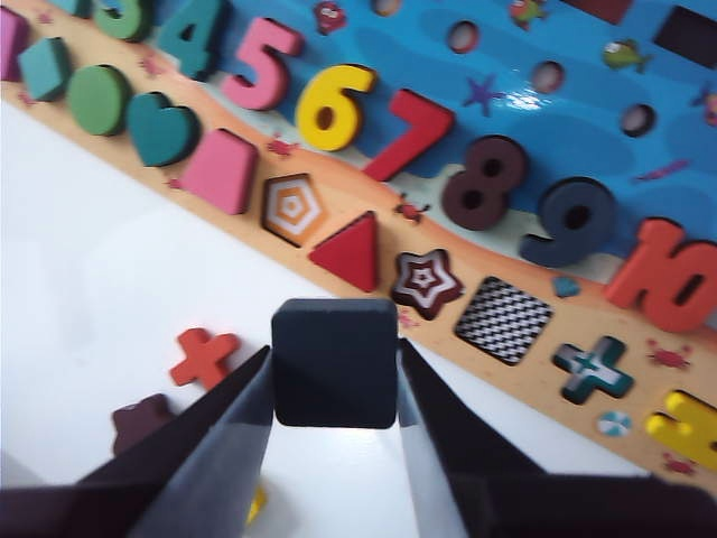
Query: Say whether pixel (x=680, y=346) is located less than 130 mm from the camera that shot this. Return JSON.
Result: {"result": false}
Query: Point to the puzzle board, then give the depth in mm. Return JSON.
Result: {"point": [583, 124], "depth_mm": 209}
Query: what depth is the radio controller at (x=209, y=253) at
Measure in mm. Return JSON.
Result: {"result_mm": null}
